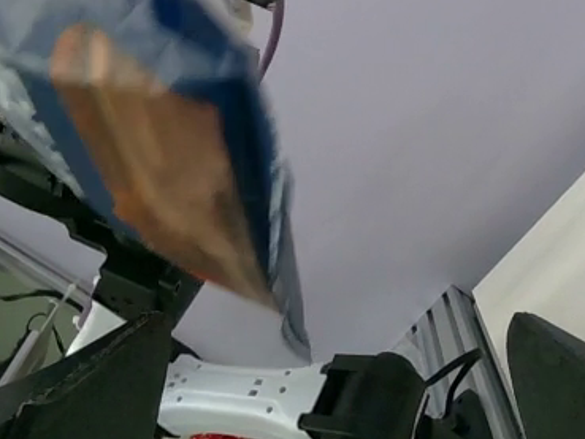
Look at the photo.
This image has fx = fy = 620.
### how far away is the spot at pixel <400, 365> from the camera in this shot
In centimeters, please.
45.2

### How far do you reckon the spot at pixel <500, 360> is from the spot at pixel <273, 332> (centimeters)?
31.5

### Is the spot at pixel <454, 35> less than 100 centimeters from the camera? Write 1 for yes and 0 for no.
1

